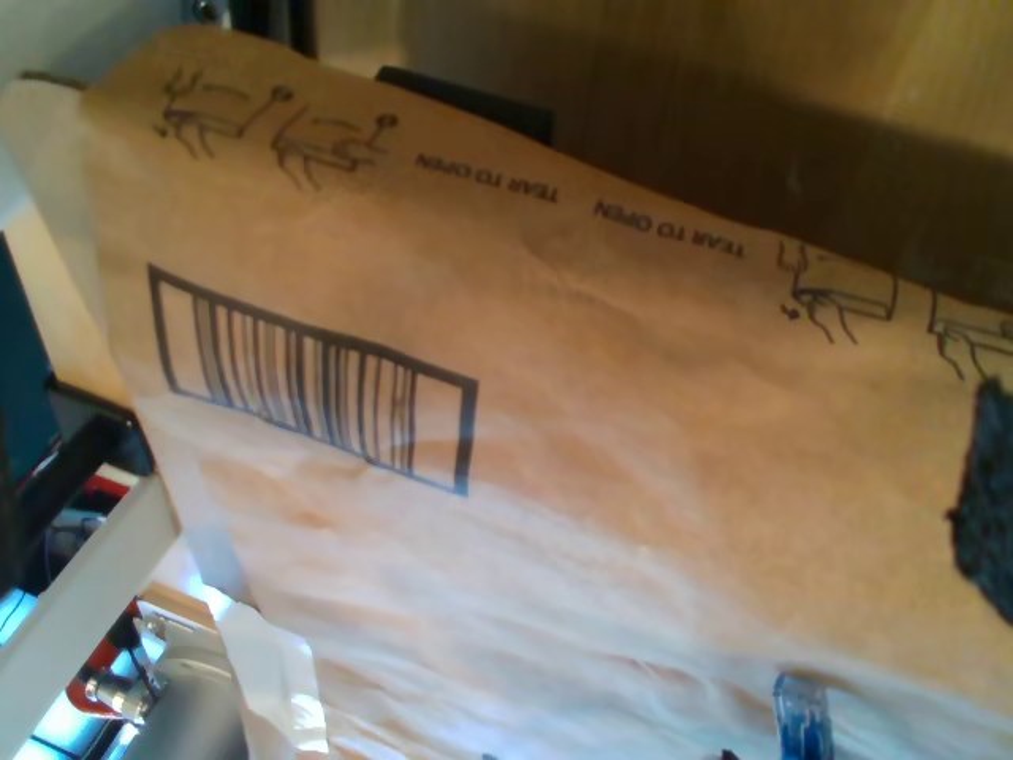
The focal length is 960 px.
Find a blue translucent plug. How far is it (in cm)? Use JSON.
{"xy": [800, 718], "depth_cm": 23.3}
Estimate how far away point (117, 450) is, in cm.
47.8
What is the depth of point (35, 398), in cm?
47.1
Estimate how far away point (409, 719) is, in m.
0.398
